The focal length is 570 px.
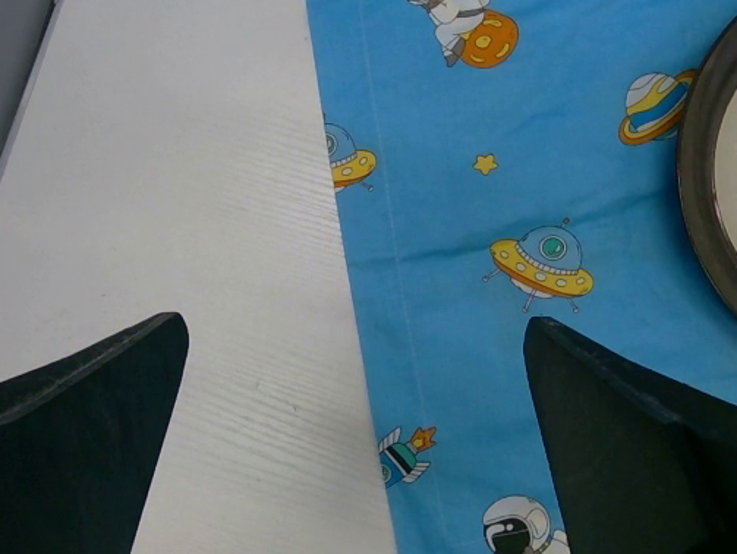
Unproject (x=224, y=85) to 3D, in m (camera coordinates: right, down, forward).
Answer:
(-0.081, -0.108, 0.320)

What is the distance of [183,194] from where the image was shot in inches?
12.58

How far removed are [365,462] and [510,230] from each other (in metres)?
0.148

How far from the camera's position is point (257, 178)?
31.8 cm

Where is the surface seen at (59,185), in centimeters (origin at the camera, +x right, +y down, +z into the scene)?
(-17.5, -5.2, 32.3)

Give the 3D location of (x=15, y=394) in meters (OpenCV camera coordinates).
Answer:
(-0.056, 0.019, 0.090)

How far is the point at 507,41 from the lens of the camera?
312 mm

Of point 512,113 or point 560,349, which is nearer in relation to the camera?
point 560,349

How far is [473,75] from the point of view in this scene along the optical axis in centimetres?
31.2

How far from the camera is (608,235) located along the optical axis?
0.307 m

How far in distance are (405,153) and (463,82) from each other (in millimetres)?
51

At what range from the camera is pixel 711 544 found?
0.223 feet

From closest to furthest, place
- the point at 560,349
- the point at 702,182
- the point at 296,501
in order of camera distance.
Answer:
the point at 560,349
the point at 702,182
the point at 296,501

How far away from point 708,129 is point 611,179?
0.052 m

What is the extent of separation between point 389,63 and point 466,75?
44mm

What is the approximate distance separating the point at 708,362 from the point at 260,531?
0.258 meters

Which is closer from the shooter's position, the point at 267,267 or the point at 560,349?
the point at 560,349

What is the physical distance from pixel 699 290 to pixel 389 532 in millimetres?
212

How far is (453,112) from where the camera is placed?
312 mm

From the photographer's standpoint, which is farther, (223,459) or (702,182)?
(223,459)

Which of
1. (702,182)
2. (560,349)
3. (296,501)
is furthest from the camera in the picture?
(296,501)

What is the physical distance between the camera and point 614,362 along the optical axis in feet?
0.346

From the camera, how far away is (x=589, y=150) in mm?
309
